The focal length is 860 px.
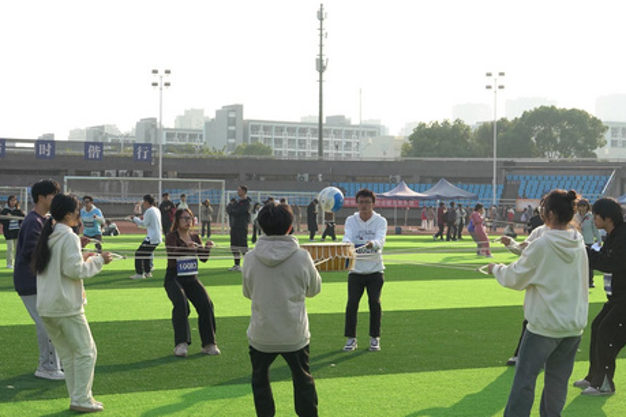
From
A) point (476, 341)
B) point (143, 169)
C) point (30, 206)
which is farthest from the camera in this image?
point (143, 169)

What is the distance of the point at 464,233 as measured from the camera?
4202 centimetres

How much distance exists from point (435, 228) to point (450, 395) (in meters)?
42.6

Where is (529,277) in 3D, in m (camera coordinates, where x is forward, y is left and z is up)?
(6.10, -1.53, -0.49)

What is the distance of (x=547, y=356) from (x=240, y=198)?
13937 millimetres

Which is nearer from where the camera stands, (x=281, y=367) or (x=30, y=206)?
(x=281, y=367)

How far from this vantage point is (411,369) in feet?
27.9

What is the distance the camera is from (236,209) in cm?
1931

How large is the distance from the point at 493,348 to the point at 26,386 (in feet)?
16.8

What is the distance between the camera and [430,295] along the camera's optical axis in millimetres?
15321

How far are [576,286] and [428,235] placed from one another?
118 ft

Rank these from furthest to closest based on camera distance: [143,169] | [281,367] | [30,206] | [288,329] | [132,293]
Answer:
[143,169] > [30,206] > [132,293] > [281,367] > [288,329]

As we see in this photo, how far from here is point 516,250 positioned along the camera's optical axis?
6701 millimetres

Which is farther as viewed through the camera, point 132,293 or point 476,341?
point 132,293

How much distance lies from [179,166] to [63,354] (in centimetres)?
5583

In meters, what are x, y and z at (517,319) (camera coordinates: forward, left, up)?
(12.16, -2.88, -1.57)

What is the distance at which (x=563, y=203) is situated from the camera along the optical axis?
620cm

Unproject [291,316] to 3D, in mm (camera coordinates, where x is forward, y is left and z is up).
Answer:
(5941, 152, -751)

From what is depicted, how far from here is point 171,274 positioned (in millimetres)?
9323

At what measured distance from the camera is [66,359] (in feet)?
22.0

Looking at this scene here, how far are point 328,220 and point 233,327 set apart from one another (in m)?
21.4

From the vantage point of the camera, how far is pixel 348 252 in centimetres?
806

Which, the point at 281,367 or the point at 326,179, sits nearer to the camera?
the point at 281,367
